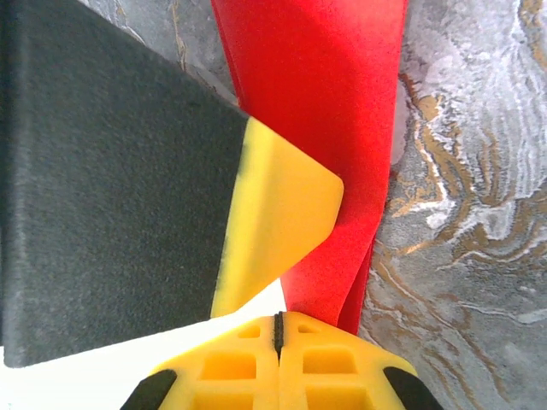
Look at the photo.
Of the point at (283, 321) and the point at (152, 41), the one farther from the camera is the point at (152, 41).
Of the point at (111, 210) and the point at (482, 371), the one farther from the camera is the point at (482, 371).
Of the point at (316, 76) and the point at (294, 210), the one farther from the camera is the point at (316, 76).
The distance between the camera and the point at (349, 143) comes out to 3.3 inches.
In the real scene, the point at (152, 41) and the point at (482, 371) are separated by 5.5 inches, point to point.
